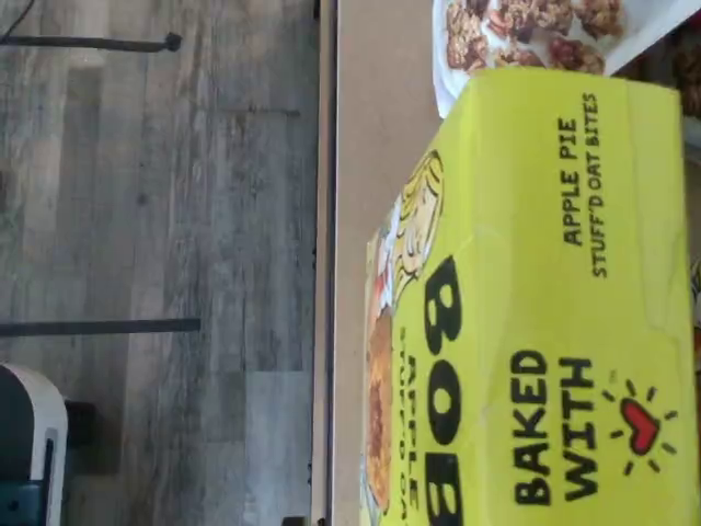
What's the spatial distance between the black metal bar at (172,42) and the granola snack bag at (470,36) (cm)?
94.3
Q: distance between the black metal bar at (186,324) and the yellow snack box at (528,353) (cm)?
90.6
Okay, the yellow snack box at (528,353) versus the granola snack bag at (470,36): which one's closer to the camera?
yellow snack box
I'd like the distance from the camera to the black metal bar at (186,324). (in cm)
98.6
